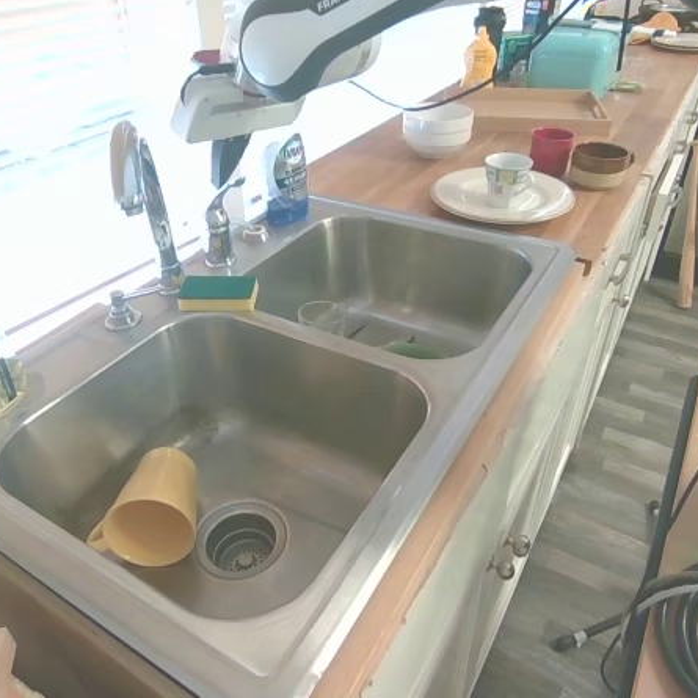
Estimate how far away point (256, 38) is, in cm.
60.5
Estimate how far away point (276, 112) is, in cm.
84.1
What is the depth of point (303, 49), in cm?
59.4
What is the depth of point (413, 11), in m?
0.549
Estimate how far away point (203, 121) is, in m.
0.754
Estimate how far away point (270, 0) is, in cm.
59.7
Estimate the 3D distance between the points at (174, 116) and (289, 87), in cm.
19.6
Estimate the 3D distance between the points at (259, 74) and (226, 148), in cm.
22.1
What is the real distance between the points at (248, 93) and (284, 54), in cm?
17.8
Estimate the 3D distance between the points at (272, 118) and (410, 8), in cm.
33.2
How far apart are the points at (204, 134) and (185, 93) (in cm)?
6.0
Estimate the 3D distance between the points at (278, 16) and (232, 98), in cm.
18.5
